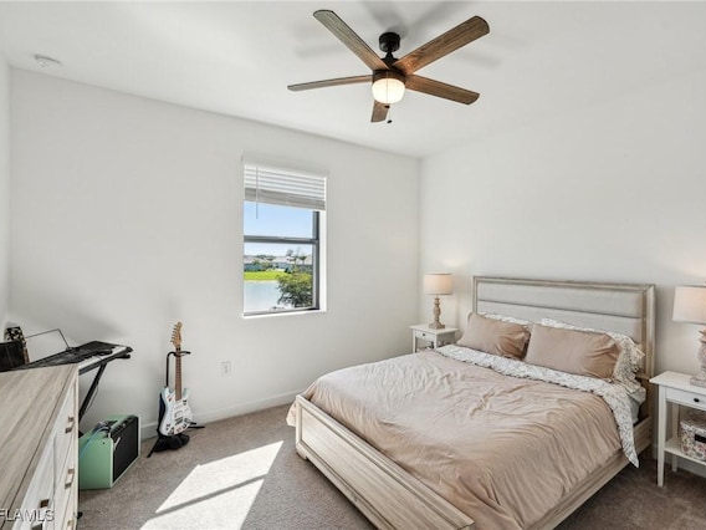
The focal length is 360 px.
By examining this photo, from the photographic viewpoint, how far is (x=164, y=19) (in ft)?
6.47

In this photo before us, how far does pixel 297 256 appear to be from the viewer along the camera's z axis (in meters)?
3.86

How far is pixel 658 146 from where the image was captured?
2.57 m

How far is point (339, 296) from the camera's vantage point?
3.96m

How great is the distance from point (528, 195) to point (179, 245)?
10.4ft

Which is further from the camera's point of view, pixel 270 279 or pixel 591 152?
pixel 270 279

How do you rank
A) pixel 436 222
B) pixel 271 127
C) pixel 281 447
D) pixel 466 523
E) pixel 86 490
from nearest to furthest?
pixel 466 523 < pixel 86 490 < pixel 281 447 < pixel 271 127 < pixel 436 222

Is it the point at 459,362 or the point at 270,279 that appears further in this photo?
the point at 270,279

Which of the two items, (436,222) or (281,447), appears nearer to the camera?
(281,447)

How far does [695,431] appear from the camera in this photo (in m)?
2.17

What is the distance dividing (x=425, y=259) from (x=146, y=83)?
10.7 ft

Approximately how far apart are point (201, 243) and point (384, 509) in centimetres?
244

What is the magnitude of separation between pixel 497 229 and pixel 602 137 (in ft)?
3.87

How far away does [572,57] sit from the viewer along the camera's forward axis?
2226 millimetres

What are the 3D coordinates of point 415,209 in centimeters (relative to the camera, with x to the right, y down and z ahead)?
(80, -70, 458)

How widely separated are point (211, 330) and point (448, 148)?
10.4ft

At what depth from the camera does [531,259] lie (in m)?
3.38

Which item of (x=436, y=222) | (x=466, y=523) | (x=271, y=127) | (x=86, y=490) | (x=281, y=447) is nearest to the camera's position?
(x=466, y=523)

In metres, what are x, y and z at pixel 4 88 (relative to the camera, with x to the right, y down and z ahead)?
(-2.19, -1.11, 2.36)

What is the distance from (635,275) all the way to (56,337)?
14.0ft

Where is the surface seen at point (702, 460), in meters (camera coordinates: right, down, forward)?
(2.14, 1.20, 2.14)

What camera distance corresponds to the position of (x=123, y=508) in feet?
6.94

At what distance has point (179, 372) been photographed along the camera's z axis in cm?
290
